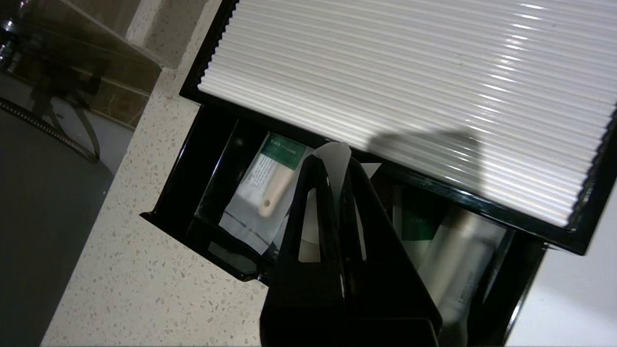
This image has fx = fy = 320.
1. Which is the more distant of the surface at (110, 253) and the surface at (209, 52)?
The surface at (110, 253)
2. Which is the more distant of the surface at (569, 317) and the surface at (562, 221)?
The surface at (569, 317)
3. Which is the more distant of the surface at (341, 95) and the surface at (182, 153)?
The surface at (182, 153)
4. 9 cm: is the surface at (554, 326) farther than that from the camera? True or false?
True
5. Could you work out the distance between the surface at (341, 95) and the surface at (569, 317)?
17.3 cm
